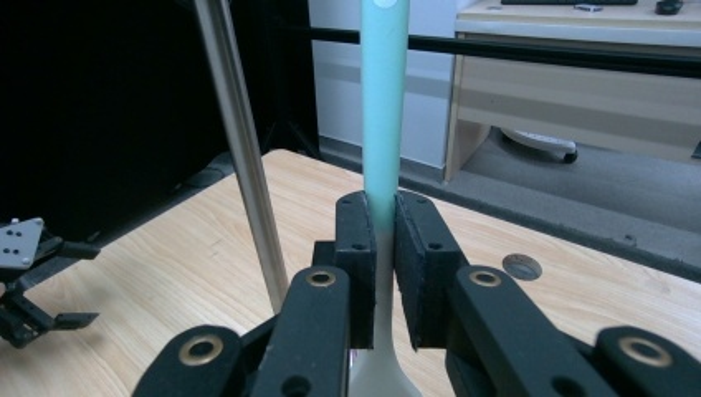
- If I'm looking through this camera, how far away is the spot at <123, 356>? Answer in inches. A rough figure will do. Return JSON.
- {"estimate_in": 16}
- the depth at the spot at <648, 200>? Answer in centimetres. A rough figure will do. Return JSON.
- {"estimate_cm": 151}
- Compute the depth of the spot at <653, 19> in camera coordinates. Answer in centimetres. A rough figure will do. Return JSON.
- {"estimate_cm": 102}
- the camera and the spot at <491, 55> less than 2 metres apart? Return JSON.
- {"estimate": true}
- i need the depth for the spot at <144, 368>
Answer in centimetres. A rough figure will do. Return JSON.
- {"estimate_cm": 40}
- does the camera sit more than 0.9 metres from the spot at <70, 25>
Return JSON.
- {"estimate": true}
